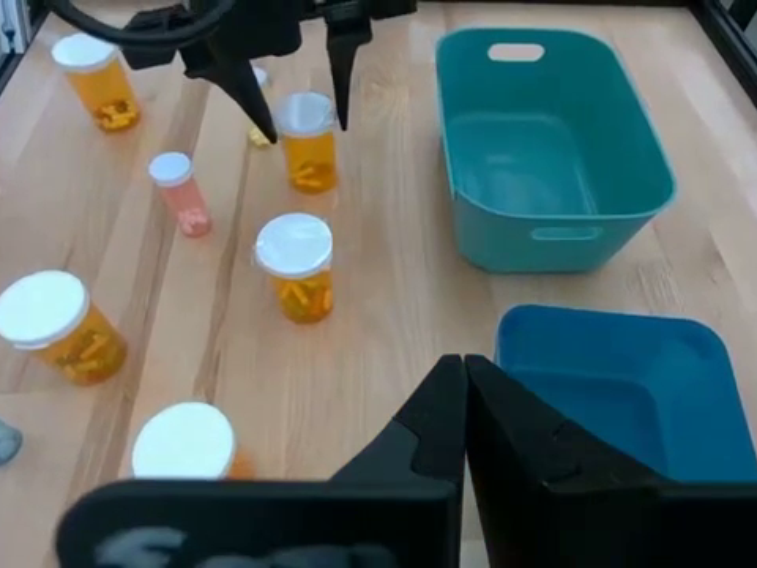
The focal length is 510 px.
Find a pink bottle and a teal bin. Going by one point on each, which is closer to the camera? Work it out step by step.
Pink bottle: pixel (172, 171), depth ≈ 33.2 cm
Teal bin: pixel (557, 164), depth ≈ 44.0 cm
Comparison: 33.2 < 44.0
Closer: pink bottle
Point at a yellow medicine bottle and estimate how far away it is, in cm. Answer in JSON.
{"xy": [87, 57], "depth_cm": 38.9}
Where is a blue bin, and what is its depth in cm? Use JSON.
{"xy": [631, 371], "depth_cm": 32.6}
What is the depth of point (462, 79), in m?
0.436
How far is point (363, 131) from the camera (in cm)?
45.4
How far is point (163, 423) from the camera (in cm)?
23.7
